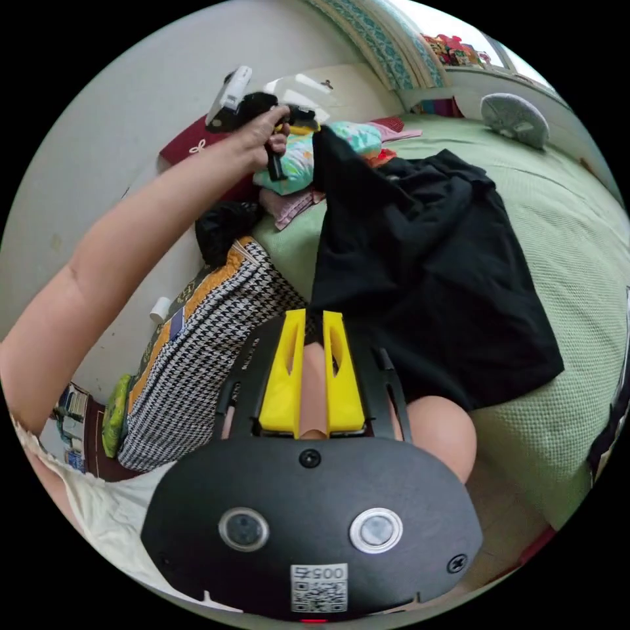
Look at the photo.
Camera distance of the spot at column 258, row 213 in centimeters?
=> From where the picture was taken, the spot at column 258, row 213 is about 59.3 cm away.
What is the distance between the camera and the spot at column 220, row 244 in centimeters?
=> The spot at column 220, row 244 sits 54.6 cm from the camera.
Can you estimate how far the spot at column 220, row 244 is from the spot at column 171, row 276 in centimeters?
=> The distance separating the spot at column 171, row 276 and the spot at column 220, row 244 is roughly 37.0 cm.
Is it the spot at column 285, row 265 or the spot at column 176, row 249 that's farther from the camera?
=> Between the spot at column 285, row 265 and the spot at column 176, row 249, the object deeper in the scene is the spot at column 176, row 249.
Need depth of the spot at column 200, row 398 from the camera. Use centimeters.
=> The camera is separated from the spot at column 200, row 398 by 60.2 cm.
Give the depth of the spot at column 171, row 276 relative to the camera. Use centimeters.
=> The spot at column 171, row 276 has a depth from the camera of 67.6 cm.
